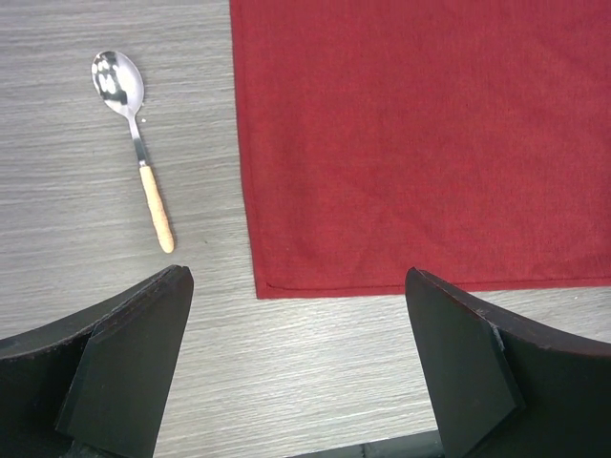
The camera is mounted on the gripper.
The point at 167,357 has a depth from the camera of 123 mm.
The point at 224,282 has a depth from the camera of 330 mm.
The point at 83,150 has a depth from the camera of 313 mm.
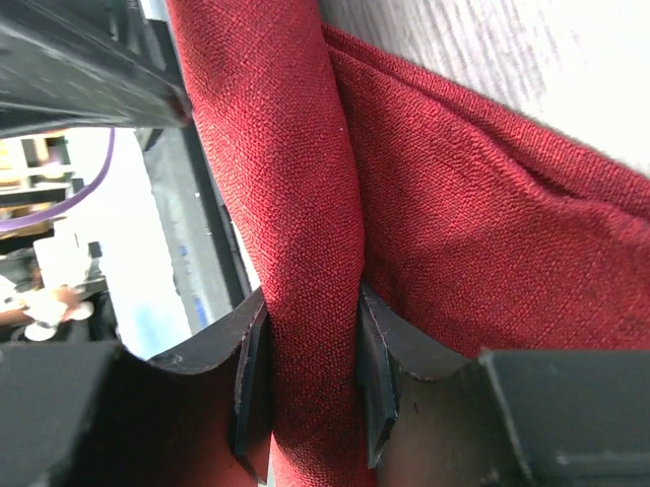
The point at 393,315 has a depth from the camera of 105 mm.
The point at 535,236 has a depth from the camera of 93 mm.
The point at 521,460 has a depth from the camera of 31 mm.
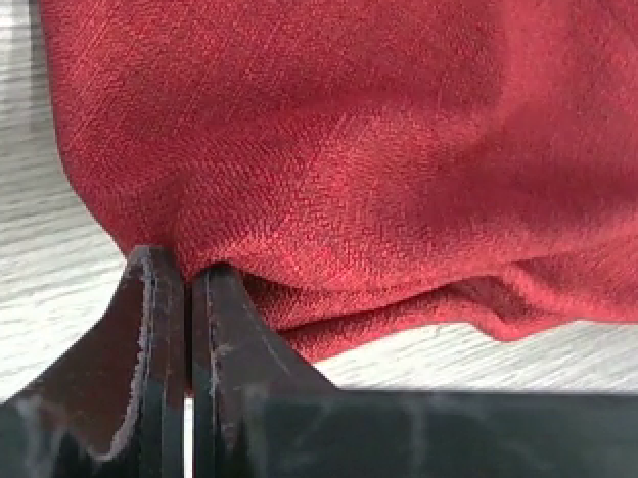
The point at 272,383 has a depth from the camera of 86 mm.
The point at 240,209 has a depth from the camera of 150 mm.
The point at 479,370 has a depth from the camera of 275 mm.
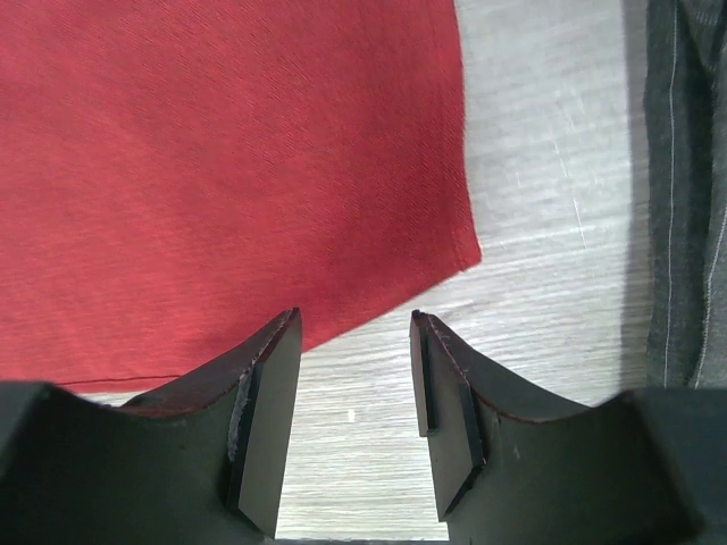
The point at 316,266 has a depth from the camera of 213 mm.
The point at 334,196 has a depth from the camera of 199 mm.
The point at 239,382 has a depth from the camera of 85 mm.
